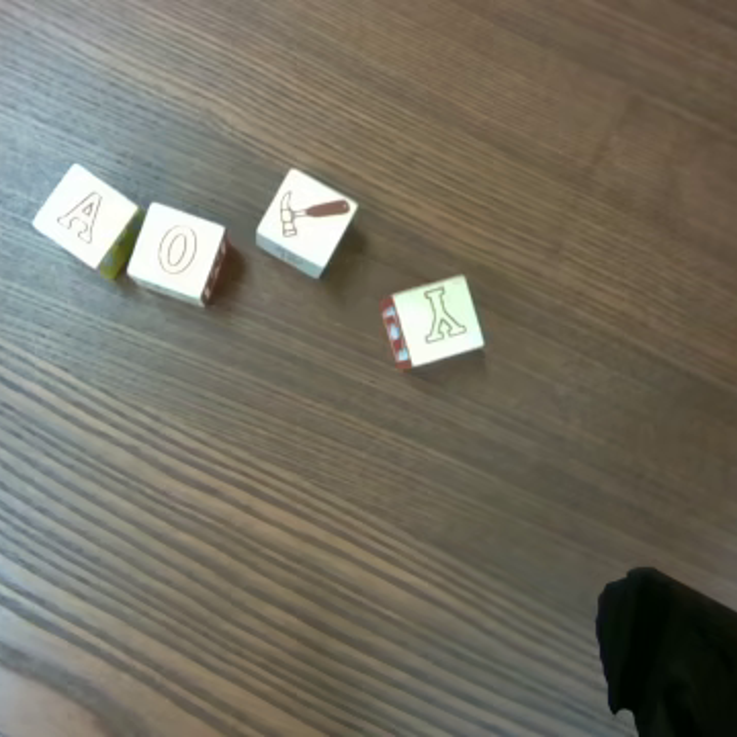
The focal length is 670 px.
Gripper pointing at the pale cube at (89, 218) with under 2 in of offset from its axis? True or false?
False
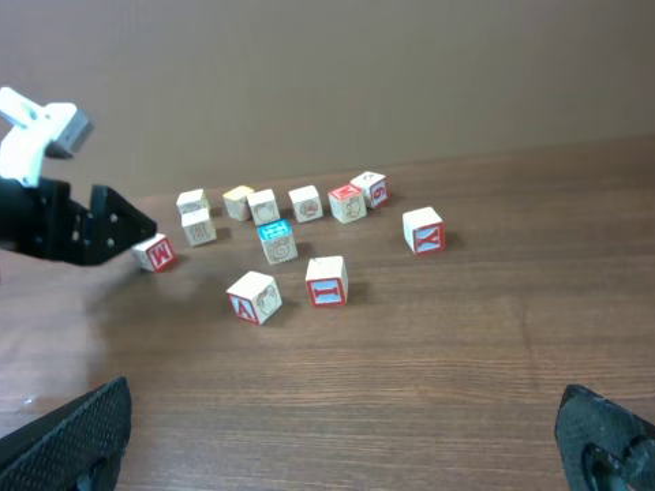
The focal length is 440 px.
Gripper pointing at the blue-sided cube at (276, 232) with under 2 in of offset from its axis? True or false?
False
